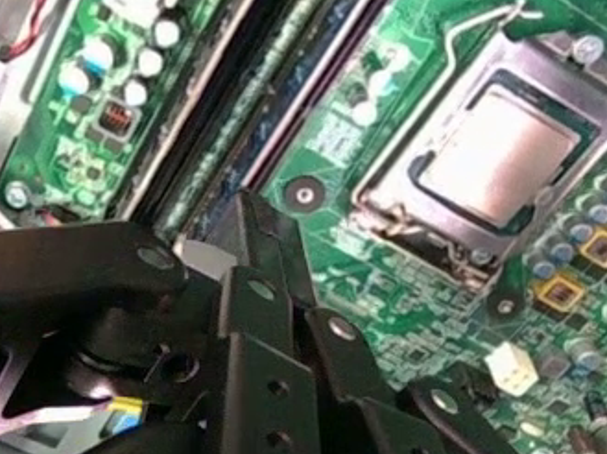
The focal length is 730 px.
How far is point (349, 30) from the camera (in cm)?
18.4
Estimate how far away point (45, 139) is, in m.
0.21
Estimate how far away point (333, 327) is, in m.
0.13
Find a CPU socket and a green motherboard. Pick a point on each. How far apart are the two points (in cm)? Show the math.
CPU socket: at (462, 191), depth: about 20.4 cm
Green motherboard: at (535, 183), depth: about 20.1 cm
Gap in the image plane: about 2.0 cm
Depth gap = 20.4 - 20.1 = 0.3 cm
Distance = sqrt(gap in the image plane^2 + depth gap^2) = sqrt(2.0^2 + 0.3^2) = 2.0 cm
